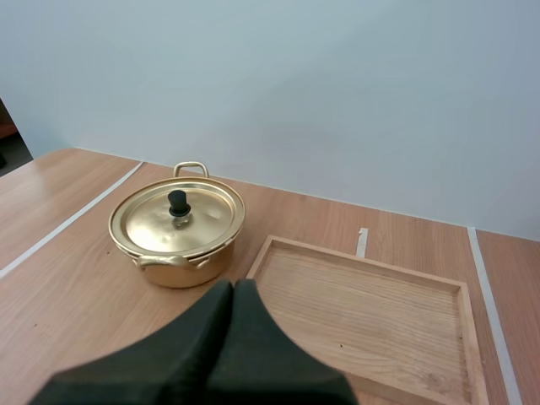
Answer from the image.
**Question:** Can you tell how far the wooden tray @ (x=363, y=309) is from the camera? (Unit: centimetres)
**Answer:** 37.2 cm

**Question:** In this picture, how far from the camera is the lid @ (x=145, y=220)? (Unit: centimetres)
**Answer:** 38.4 cm

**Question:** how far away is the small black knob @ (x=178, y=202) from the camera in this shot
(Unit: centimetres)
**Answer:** 38.7 cm

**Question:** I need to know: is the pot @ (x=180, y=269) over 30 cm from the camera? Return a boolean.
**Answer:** true

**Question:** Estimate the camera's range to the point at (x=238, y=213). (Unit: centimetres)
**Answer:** 40.3 cm

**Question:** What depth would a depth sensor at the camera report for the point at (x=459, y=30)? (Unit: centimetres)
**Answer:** 37.9 cm

